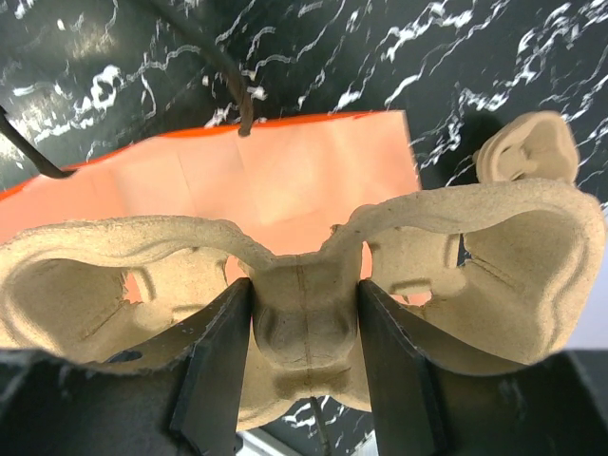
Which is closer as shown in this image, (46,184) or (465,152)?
(46,184)

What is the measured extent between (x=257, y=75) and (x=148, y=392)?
39.2 cm

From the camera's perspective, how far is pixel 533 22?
0.44 metres

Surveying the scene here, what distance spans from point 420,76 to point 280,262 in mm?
392

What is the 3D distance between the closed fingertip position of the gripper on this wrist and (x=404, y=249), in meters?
0.04

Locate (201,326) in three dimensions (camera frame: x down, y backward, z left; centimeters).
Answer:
(2.3, -9.1, 2.6)

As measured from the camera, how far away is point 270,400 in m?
0.15

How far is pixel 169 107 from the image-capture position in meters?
0.39

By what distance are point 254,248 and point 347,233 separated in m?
0.03

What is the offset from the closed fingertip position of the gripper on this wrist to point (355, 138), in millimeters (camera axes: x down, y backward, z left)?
(-60, -13, -23)

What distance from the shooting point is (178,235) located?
112mm

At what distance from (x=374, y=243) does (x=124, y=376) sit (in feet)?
0.38

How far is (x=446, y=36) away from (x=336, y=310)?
1.366 ft

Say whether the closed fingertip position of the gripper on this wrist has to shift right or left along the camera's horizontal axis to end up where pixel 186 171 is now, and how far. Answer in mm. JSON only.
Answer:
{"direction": "left", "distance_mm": 48}

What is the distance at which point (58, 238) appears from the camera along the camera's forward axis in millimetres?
107

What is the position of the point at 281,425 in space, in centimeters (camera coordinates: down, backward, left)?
(27.8, -53.2, 3.8)

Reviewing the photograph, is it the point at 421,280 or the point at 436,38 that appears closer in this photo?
the point at 421,280

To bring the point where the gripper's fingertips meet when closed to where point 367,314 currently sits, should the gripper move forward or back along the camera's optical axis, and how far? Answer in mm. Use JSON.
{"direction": "back", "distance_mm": 30}

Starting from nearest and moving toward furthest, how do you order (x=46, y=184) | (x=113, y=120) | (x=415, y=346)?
(x=415, y=346), (x=46, y=184), (x=113, y=120)

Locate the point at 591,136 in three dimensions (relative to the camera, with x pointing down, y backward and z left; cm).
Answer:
(-13.1, -50.4, -38.8)

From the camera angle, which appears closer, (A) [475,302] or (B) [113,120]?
(A) [475,302]

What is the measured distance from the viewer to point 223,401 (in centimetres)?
9.8

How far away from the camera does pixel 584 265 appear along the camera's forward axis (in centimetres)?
13.0

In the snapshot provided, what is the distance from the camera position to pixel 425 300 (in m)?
0.18

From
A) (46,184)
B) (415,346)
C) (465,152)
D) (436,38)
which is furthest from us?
(465,152)

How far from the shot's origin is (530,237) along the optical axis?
0.14 metres
